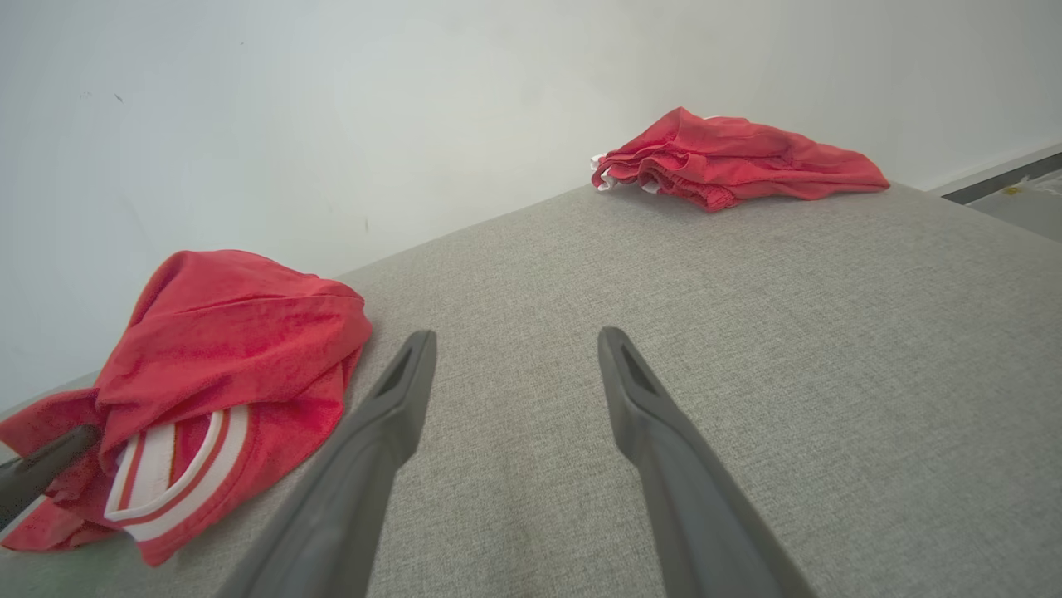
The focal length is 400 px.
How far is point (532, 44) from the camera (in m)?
0.487
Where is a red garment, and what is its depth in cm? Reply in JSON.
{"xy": [211, 404], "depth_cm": 18.9}
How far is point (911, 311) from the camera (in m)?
0.186
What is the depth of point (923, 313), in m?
0.183
